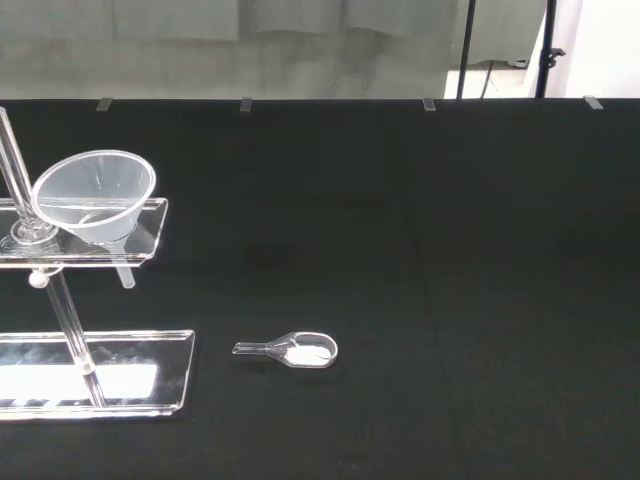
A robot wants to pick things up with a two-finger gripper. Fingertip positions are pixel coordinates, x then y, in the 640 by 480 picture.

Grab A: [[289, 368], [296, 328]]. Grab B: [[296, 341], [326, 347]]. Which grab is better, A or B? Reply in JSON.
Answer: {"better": "A", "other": "too_narrow"}

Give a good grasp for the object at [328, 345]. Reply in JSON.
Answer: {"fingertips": [[303, 365], [308, 326]]}

